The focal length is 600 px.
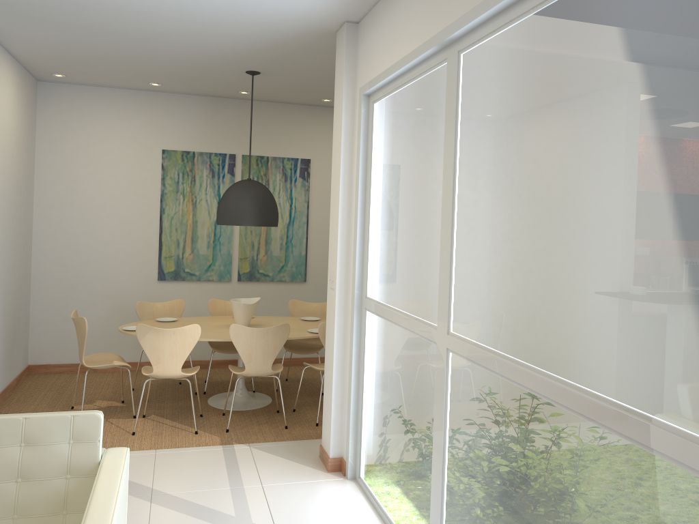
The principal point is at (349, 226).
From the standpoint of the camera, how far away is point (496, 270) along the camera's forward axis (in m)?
2.45

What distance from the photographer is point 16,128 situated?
5.76m

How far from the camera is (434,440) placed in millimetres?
2943

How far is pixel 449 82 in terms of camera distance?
2915 mm

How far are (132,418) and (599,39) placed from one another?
192 inches

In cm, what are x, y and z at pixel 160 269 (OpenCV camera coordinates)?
(-217, 50, 692)

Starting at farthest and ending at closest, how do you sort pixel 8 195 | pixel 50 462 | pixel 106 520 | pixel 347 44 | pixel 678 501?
1. pixel 8 195
2. pixel 347 44
3. pixel 50 462
4. pixel 106 520
5. pixel 678 501

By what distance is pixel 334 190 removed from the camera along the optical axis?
4.42m

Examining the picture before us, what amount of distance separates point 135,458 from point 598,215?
12.6ft

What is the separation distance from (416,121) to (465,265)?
3.23ft

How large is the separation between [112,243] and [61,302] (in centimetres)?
83

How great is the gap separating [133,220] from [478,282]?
17.1ft

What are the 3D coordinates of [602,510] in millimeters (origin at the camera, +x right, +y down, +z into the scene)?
(756, 849, 1807)

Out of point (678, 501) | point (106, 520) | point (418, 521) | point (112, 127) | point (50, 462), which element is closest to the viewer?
point (678, 501)

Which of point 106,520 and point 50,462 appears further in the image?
point 50,462

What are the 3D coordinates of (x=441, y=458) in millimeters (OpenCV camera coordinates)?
(435, 1102, 2863)

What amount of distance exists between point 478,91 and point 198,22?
2598 mm

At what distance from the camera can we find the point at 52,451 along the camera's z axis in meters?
2.47

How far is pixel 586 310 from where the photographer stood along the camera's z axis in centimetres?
191

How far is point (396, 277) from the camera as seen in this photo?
3554 millimetres

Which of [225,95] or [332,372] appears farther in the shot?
[225,95]

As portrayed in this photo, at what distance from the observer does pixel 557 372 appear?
2.04 metres

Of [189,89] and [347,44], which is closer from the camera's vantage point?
[347,44]
